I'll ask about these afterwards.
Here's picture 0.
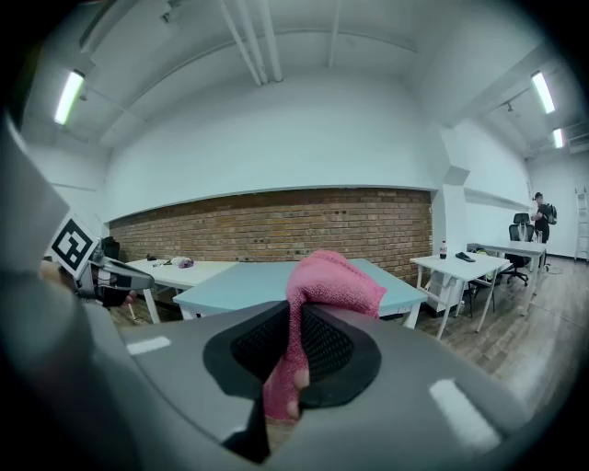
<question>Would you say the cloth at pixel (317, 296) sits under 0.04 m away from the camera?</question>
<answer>no</answer>
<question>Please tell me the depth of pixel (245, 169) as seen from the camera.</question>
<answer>1.140 m</answer>
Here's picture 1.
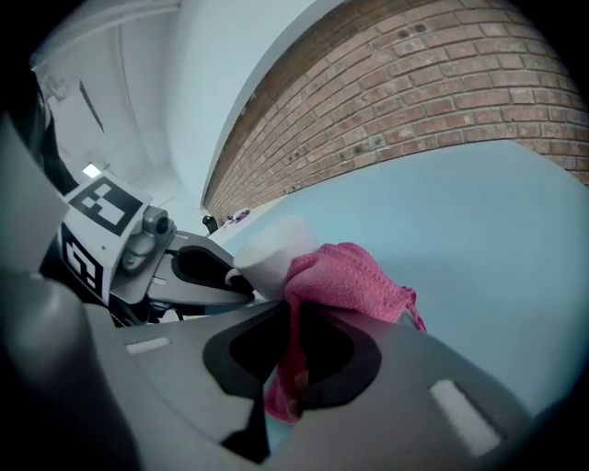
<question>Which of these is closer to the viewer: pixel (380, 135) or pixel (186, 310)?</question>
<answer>pixel (186, 310)</answer>
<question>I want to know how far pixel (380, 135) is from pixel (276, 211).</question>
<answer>0.584 m</answer>
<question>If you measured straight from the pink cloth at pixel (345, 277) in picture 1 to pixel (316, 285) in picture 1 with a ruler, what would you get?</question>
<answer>0.022 m</answer>
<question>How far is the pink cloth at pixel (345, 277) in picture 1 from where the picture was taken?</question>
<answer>0.094 m</answer>
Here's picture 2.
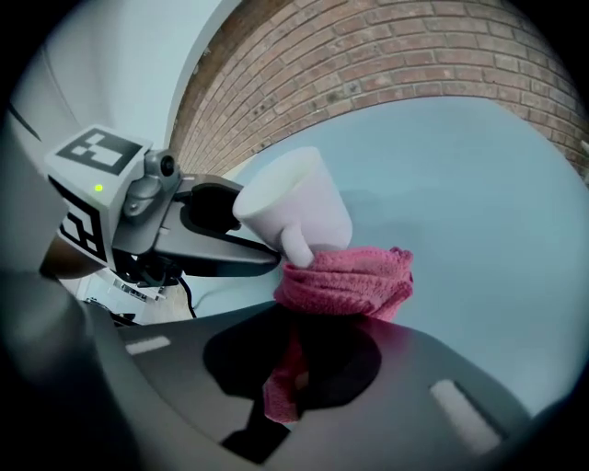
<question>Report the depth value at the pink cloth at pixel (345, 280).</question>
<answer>0.086 m</answer>
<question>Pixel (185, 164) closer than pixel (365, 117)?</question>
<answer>no</answer>
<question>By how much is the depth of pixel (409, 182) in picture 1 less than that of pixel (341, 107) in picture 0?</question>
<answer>0.784 m</answer>
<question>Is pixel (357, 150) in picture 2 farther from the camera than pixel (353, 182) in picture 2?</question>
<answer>yes</answer>
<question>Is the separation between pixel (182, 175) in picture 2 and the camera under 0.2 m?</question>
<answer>yes</answer>
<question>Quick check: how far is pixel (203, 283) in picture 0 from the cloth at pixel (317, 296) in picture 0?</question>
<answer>0.913 m</answer>
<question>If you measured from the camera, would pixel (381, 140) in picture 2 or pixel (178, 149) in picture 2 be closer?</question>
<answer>pixel (381, 140) in picture 2</answer>
